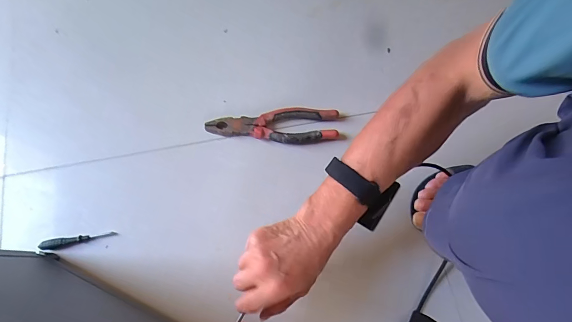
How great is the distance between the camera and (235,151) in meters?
0.52

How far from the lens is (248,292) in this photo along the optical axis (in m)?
0.38

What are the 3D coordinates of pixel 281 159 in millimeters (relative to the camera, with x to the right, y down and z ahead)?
(-7, -2, 516)

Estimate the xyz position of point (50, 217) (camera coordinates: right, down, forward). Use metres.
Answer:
(-0.335, 0.081, 0.479)

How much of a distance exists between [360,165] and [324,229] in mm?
84

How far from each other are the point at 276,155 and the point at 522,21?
340mm

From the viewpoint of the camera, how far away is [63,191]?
493 mm

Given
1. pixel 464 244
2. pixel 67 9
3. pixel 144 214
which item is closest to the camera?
pixel 464 244

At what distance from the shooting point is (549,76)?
0.827ft

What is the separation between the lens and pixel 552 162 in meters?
0.15

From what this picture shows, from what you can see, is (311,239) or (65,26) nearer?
(311,239)

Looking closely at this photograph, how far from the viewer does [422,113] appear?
340 millimetres

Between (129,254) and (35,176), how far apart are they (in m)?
0.19

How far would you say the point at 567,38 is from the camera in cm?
22.9

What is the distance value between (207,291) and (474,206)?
379 mm

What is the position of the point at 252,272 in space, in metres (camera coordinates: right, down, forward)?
(-0.037, 0.123, 0.374)

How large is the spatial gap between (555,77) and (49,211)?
0.60 metres

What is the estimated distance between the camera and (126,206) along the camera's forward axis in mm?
493

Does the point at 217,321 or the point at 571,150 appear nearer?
the point at 571,150

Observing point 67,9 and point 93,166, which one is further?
point 67,9

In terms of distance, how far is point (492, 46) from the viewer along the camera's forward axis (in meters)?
0.28

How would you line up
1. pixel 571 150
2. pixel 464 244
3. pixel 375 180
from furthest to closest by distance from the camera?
pixel 375 180 → pixel 464 244 → pixel 571 150

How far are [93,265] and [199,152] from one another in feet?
0.69
